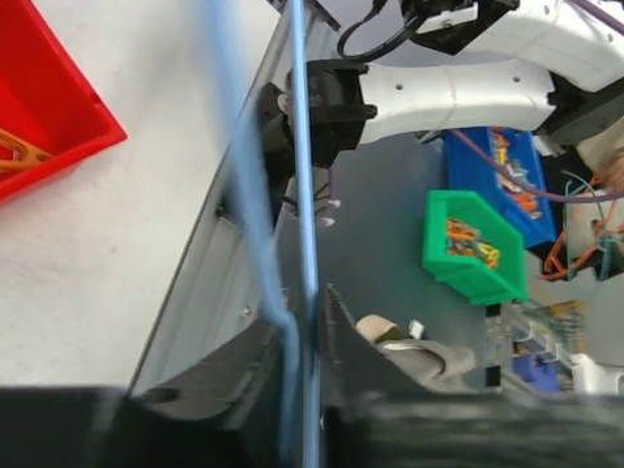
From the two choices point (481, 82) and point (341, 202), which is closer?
point (481, 82)

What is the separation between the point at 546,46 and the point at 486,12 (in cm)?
8.2

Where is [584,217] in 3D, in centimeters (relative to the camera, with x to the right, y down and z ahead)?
(99.9, -6.2, 184.3)

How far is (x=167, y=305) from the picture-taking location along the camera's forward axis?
0.45 m

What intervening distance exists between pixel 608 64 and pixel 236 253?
0.38 meters

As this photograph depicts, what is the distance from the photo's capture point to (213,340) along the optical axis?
1.528 ft

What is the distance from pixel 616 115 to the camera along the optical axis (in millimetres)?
489

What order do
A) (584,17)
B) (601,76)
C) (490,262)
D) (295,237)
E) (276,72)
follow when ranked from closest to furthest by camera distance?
1. (584,17)
2. (601,76)
3. (295,237)
4. (276,72)
5. (490,262)

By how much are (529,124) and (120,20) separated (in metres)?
0.42

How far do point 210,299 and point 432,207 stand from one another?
38.8 cm

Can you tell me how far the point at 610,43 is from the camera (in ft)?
1.36

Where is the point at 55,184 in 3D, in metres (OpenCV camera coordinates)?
(-0.204, -0.039, 0.413)

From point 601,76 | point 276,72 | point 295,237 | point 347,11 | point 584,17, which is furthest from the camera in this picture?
point 347,11

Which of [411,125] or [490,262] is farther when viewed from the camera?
[490,262]

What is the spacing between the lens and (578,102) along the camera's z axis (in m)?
0.49

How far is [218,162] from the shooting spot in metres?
0.54

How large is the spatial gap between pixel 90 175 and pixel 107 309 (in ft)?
0.38

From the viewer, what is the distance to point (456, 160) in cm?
85.9

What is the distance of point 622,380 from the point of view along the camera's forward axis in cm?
89.6

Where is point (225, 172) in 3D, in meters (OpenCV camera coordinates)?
(-0.090, -0.064, 0.539)

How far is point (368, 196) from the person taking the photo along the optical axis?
0.70 m

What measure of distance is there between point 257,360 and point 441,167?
82.0cm

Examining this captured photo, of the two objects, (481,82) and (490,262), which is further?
(490,262)
